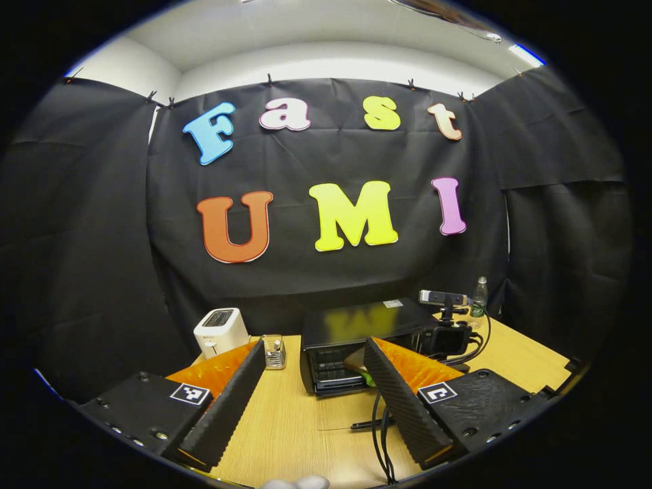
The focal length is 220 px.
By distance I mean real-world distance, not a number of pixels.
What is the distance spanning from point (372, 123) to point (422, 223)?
54.4 centimetres

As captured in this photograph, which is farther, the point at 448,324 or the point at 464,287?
the point at 464,287

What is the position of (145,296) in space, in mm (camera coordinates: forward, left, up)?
(566, 662, -213)

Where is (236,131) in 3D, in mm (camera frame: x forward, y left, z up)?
(726, 365, 535)

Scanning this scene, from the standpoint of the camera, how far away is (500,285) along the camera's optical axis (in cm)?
79.9

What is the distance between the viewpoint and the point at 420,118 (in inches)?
32.72

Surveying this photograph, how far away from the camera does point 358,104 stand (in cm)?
78.6

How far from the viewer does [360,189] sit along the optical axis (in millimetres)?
799

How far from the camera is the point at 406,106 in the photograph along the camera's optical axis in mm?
826

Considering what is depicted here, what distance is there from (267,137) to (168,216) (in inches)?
20.93

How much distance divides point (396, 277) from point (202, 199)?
2.673ft

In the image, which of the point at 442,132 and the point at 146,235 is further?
the point at 442,132

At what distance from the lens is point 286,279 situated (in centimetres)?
73.7

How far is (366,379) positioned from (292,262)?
0.495m

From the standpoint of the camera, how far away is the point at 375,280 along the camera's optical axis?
770 mm

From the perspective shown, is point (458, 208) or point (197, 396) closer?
point (197, 396)

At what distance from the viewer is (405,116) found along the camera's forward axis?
825 millimetres
